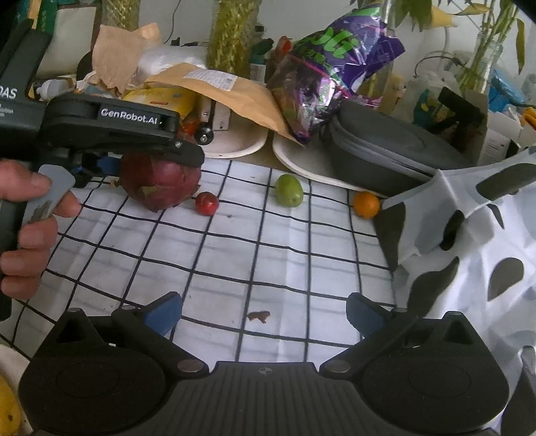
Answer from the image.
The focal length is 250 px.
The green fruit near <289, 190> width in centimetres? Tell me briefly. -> The green fruit near <289, 190>: about 2.9 centimetres.
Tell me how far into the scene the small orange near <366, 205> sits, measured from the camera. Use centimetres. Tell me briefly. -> 24.7 centimetres or so.
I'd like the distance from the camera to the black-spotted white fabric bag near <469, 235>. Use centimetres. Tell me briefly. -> Roughly 16.1 centimetres.
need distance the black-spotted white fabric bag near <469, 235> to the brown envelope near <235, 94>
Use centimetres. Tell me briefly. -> ~27.8 centimetres
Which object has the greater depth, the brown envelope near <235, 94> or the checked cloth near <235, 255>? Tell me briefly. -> The brown envelope is more distant.
